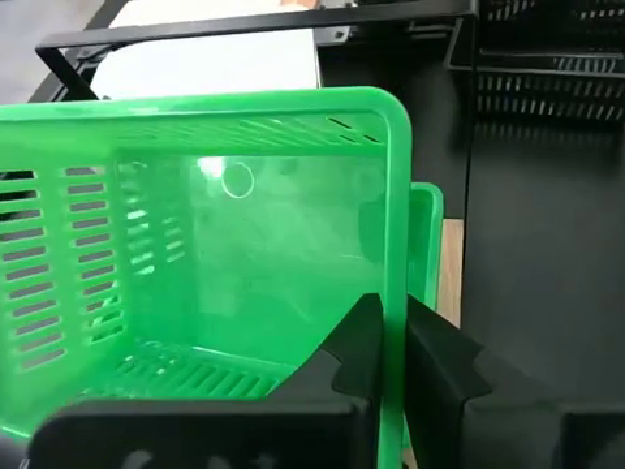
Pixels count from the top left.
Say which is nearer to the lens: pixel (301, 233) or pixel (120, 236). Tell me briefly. Comparing pixel (301, 233) and pixel (120, 236), the smaller distance from the camera belongs to pixel (301, 233).
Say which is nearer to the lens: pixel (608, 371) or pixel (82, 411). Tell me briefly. Comparing pixel (608, 371) and pixel (82, 411), the smaller distance from the camera belongs to pixel (82, 411).
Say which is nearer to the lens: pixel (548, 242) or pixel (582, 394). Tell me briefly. Comparing pixel (548, 242) and pixel (582, 394), the smaller distance from the camera belongs to pixel (582, 394).
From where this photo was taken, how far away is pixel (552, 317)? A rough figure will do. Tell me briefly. The distance from the camera to pixel (552, 317) is 0.25 m.
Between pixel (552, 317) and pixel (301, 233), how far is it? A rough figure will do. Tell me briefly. In the real scene, pixel (301, 233) and pixel (552, 317) are separated by 0.18 m, point to point.
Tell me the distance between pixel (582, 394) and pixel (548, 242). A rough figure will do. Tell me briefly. Going straight from pixel (582, 394) to pixel (548, 242) covers 0.10 m.
